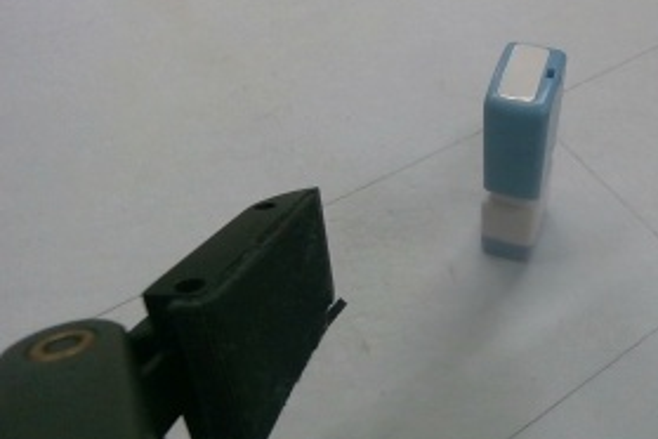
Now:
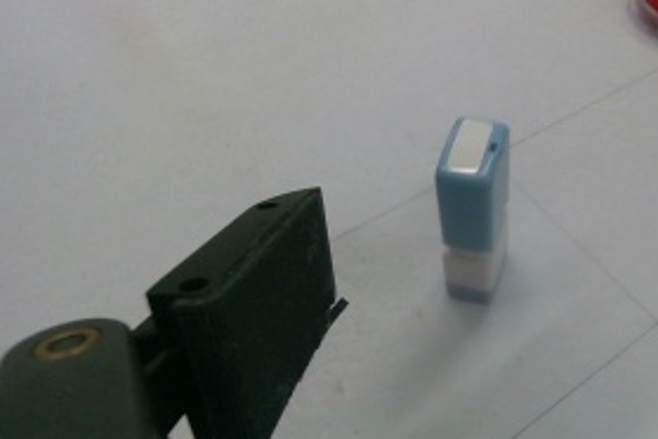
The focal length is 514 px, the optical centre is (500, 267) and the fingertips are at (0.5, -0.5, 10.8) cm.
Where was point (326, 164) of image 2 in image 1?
[350, 110]
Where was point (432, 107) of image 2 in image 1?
[464, 54]
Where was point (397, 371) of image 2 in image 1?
[427, 330]
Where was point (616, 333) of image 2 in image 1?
out of view
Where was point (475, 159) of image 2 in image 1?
[530, 87]
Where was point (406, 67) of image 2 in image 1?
[438, 11]
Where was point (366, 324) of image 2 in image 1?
[394, 279]
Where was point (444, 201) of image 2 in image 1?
[491, 137]
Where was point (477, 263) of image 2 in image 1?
[521, 212]
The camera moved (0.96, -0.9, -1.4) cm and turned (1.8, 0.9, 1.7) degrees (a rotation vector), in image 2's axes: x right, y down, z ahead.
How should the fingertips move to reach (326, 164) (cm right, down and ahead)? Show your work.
In image 1: (350, 110)
Lens distortion: small
Without the rotation = (350, 110) rotated by (-1.8, -0.9, -1.7) degrees = (338, 131)
Parallax in y = 131 − 164 = -33 px
Pixels from centre = 131 − 267 = -136 px
Depth = (focal length × move down − pixels from centre × move ahead) ÷ parallax = (514 × (-0.9) − (-136) × (-1.4)) ÷ (-33) = (-462.6 − 190.4) ÷ (-33) = -653 ÷ (-33) = 19.8 cm
Right of the camera = (x − centre x) × depth ÷ focal length = (326 − 500) × 19.8 ÷ 514 = -6.7 cm
Down from the camera = (y − centre y) × depth ÷ focal length = (164 − 267) × 19.8 ÷ 514 = -4.0 cm
Offset = (right, down, depth) − fingertips = (-6.7, -4.0, 19.8) − (0.5, -0.5, 10.8) = (-7.2, -3.5, 9.0) cm
If I closed now, would that point be between the fingertips? no
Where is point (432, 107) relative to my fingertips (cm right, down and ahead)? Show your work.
In image 1: (464, 54)
Lens distortion: small
Without the rotation = (464, 54) rotated by (-1.8, -0.9, -1.7) degrees = (450, 74)
Parallax in y = 74 − 107 = -33 px
Pixels from centre = 74 − 267 = -193 px
Depth = (focal length × move down − pixels from centre × move ahead) ÷ parallax = (514 × (-0.9) − (-193) × (-1.4)) ÷ (-33) = (-462.6 − 270.2) ÷ (-33) = -732.8 ÷ (-33) = 22.2 cm
Right of the camera = (x − centre x) × depth ÷ focal length = (432 − 500) × 22.2 ÷ 514 = -2.9 cm
Down from the camera = (y − centre y) × depth ÷ focal length = (107 − 267) × 22.2 ÷ 514 = -6.9 cm
Offset = (right, down, depth) − fingertips = (-2.9, -6.9, 22.2) − (0.5, -0.5, 10.8) = (-3.4, -6.4, 11.4) cm
If I closed now, would that point be between the fingertips? no
